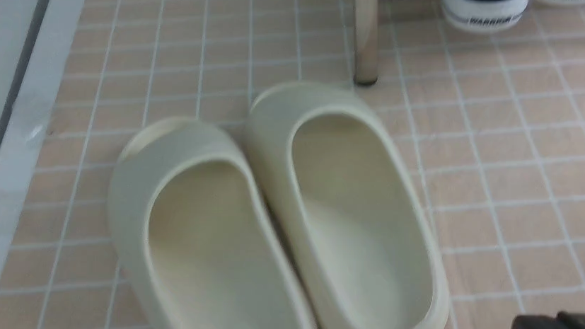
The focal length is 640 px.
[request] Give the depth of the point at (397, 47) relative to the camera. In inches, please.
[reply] 25.2
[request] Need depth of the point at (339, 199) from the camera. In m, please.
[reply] 0.489
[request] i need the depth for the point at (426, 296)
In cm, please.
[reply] 41.4
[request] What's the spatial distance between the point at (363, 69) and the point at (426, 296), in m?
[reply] 0.247
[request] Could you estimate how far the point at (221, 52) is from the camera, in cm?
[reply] 65.9
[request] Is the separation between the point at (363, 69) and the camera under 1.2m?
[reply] yes
